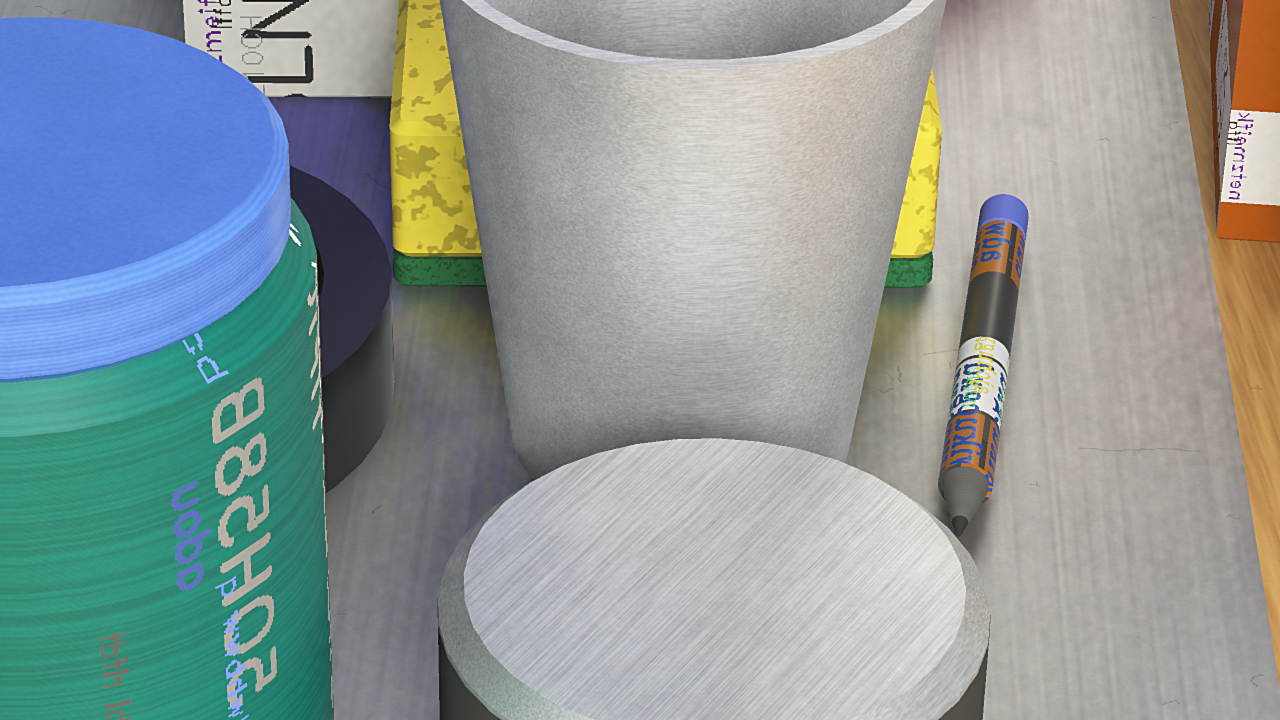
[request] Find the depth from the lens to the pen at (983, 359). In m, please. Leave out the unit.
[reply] 0.689
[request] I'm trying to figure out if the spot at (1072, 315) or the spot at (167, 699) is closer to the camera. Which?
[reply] spot at (167, 699)
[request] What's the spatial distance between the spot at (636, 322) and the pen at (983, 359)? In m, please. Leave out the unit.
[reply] 0.086
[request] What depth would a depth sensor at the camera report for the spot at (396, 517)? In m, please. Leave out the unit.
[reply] 0.662
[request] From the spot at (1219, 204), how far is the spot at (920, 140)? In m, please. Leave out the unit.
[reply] 0.071
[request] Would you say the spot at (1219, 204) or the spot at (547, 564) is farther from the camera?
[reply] spot at (1219, 204)
